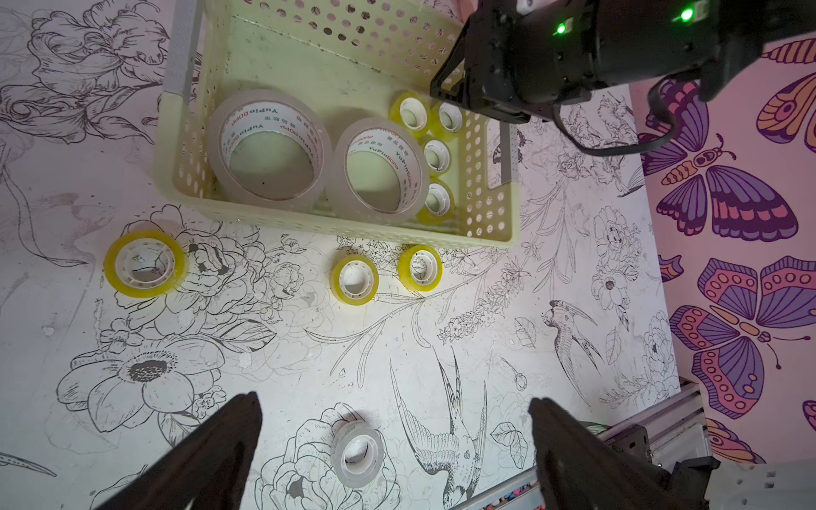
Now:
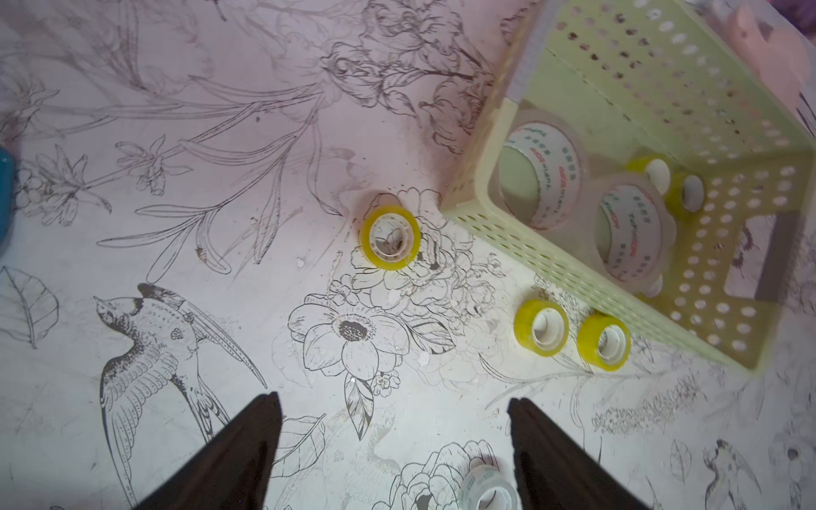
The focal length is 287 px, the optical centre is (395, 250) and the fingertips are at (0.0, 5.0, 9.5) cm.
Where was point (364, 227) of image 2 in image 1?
[106, 266]
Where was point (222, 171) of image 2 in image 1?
out of view
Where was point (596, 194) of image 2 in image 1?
[344, 147]
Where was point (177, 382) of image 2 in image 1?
out of view
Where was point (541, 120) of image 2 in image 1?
[255, 99]
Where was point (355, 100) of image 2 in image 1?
[55, 140]
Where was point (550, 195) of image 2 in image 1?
[315, 163]
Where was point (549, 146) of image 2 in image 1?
[288, 119]
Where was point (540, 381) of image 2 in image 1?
[377, 326]
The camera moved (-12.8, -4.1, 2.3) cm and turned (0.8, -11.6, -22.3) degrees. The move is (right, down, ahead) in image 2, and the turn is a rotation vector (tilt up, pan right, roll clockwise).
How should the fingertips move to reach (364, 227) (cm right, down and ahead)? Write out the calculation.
Same point in image 1: (106, 266)
Lens distortion: small
Without the rotation = (106, 266) rotated by (-0.8, 11.6, 22.3) degrees = (215, 183)
Parallax in x = 215 - 364 = -149 px
Pixels from centre = 215 - 395 = -180 px
Depth = (focal length * move right - pixels from centre * move ahead) / parallax = (287 * (-12.8) - (-180) * 2.3) / (-149) = (-3673.6 - (-414)) / (-149) = -3259.6 / (-149) = 21.9 cm
Right of the camera ≈ -2.4 cm
Down from the camera ≈ -1.6 cm
Offset = (right, down, depth) - fingertips = (-2.4, -1.6, 21.9) - (0.0, 5.0, 9.5) = (-2.4, -6.6, 12.4) cm
Between the fingers? no
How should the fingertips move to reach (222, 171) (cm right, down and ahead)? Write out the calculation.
Same point in image 1: out of view, so can't triangulate
Depth ≈ 20.9 cm
Right of the camera ≈ -12.6 cm
Down from the camera ≈ -5.4 cm
Offset = (right, down, depth) - fingertips = (-12.6, -5.4, 20.9) - (0.0, 5.0, 9.5) = (-12.6, -10.4, 11.4) cm
Between the fingers? no
